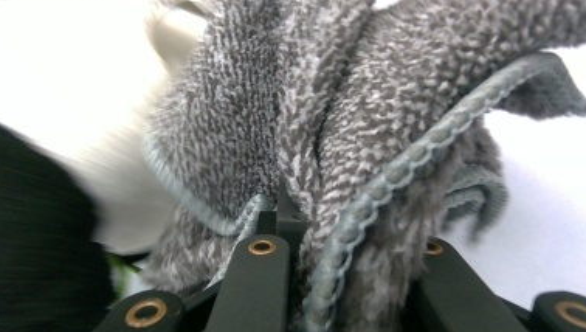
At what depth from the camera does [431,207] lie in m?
0.07

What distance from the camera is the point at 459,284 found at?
0.208 feet

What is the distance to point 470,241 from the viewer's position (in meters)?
0.16

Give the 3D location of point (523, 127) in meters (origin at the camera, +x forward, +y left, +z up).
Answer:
(0.173, -0.120, 0.020)

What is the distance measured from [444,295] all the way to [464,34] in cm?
4.9

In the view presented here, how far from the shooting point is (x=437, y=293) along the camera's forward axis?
61 millimetres

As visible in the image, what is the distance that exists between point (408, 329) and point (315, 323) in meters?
0.02

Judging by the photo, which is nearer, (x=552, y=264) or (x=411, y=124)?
(x=411, y=124)

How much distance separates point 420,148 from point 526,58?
2.7cm

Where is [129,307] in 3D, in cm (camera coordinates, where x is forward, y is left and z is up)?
(6.0, 2.9, -2.6)

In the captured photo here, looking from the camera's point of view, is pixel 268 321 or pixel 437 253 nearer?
pixel 268 321

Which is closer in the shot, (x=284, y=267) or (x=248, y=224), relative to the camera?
(x=284, y=267)

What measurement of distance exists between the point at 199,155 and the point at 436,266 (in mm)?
70

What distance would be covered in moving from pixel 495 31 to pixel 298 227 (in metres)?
0.06

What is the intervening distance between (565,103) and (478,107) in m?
0.03

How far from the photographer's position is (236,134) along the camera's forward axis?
9.9 cm

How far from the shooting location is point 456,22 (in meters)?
0.07

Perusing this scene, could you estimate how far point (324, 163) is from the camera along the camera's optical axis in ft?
0.24

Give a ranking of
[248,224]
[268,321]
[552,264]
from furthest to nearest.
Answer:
[552,264]
[248,224]
[268,321]

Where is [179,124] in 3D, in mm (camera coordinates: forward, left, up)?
(103, 34, 12)

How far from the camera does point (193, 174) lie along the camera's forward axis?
103 mm

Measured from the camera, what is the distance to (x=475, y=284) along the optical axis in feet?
0.21

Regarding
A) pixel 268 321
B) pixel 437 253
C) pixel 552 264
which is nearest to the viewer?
pixel 268 321
